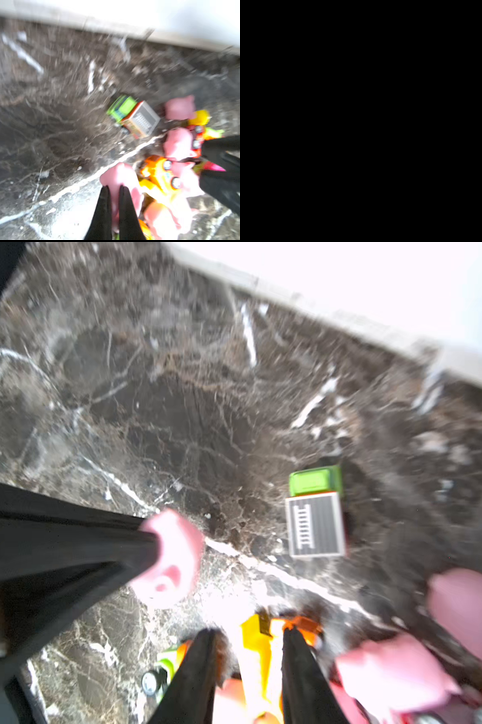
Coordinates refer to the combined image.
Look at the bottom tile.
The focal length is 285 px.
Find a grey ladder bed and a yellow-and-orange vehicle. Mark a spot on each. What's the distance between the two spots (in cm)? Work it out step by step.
Grey ladder bed: pixel (314, 510), depth ≈ 14.2 cm
Yellow-and-orange vehicle: pixel (258, 651), depth ≈ 15.7 cm
Gap across the image ≈ 7.9 cm
Depth gap = 15.7 − 14.2 = 1.5 cm
Straight-line distance = √(gap across the image² + depth gap²) = √(7.9² + 1.5²) = 8.0 cm
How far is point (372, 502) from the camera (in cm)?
16.7
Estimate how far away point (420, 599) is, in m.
0.152
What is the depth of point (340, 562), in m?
0.169
